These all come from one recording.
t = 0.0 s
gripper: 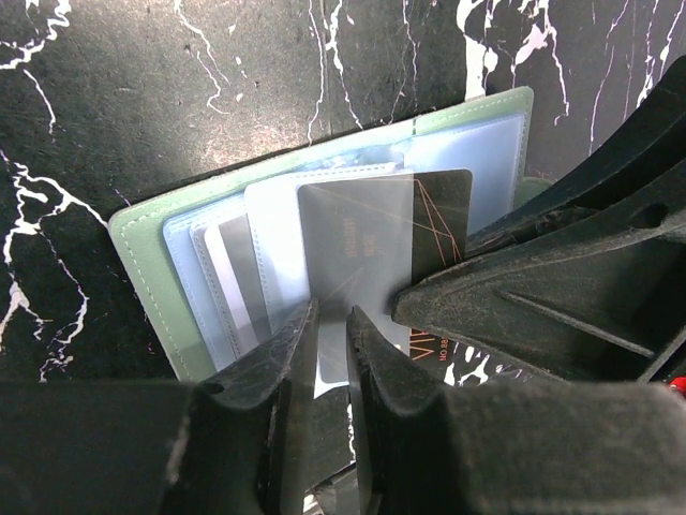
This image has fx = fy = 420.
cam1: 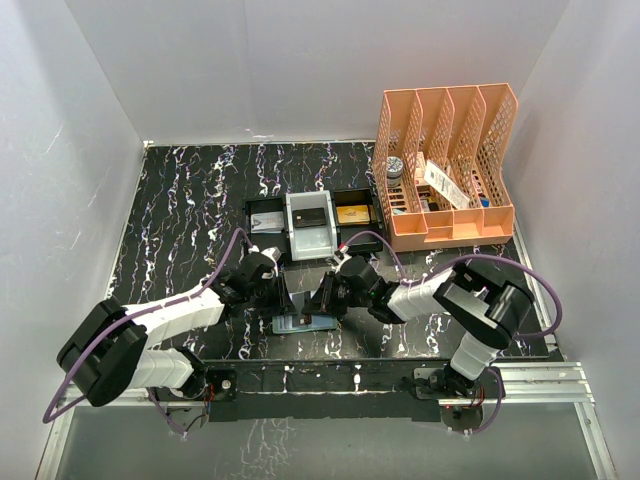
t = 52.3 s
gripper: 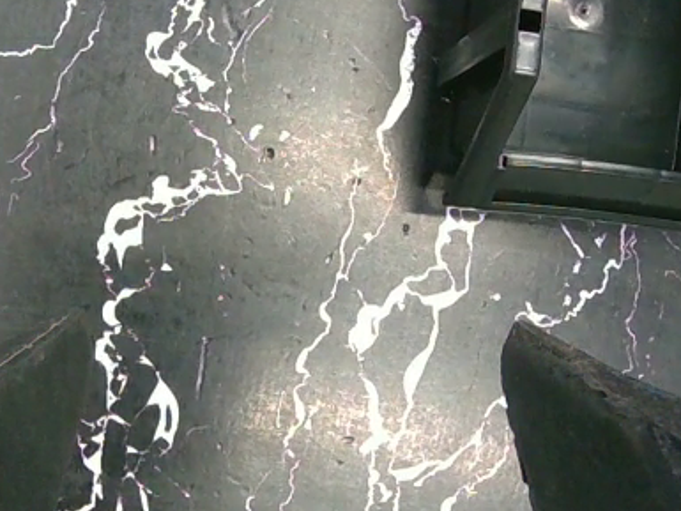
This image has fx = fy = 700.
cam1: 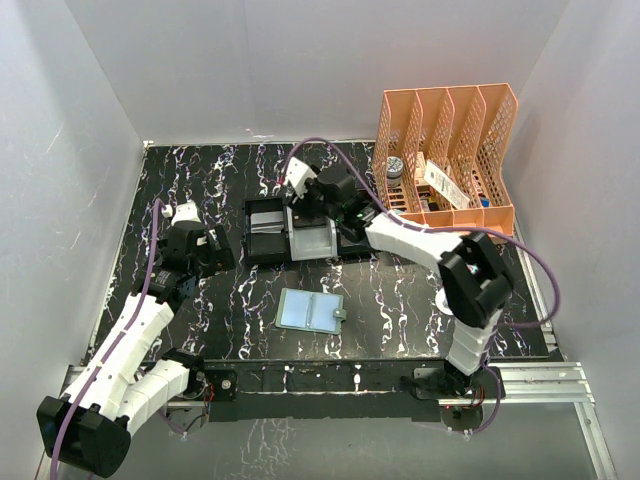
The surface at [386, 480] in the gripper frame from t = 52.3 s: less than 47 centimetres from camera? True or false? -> True
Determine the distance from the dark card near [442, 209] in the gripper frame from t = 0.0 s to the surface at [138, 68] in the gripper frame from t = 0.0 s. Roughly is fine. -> Approx. 9 centimetres
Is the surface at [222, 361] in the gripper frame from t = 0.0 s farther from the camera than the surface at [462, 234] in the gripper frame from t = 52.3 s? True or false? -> False
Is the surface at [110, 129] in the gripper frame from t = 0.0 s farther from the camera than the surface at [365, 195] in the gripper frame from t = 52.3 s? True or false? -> False
